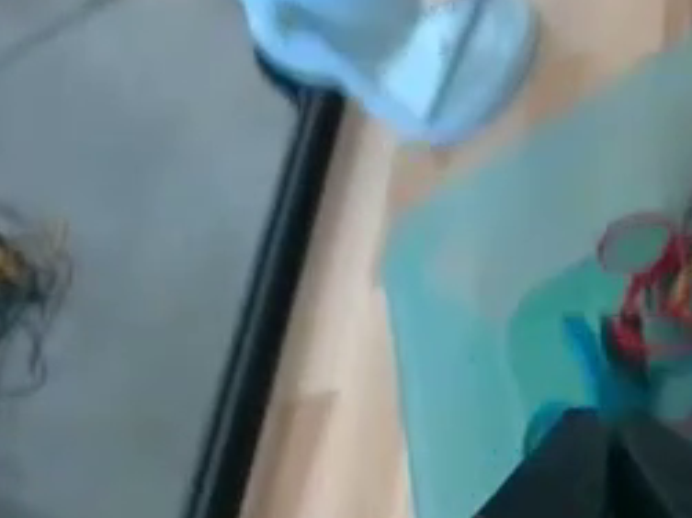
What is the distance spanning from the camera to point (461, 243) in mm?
379

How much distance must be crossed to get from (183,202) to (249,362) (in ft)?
7.216

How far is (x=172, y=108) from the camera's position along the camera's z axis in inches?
117.19

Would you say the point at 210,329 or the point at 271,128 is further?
the point at 271,128

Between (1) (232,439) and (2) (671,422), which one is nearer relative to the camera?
(2) (671,422)

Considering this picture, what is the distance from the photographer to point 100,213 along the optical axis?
2943 millimetres

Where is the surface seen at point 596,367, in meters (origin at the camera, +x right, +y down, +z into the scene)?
(0.092, 0.040, 0.317)

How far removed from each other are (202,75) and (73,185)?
606 millimetres

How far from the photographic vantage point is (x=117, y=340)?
2.492m

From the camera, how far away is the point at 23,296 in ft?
9.772

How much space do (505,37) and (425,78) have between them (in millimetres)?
49

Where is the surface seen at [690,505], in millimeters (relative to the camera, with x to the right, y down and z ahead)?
(30, 21, 73)

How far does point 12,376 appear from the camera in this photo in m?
2.759

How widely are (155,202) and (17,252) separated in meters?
0.660

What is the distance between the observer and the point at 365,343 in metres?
0.441

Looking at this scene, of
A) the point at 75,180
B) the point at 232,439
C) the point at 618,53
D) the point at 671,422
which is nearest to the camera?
the point at 671,422

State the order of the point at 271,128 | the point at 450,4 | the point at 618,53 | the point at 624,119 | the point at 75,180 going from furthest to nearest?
the point at 75,180
the point at 271,128
the point at 450,4
the point at 618,53
the point at 624,119

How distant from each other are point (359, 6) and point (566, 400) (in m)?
0.202

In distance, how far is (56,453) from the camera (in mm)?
2401

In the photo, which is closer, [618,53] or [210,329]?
[618,53]

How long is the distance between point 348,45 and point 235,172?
209.0 cm

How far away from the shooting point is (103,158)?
3.151 meters

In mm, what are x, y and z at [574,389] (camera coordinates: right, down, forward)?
(89, 51, 336)
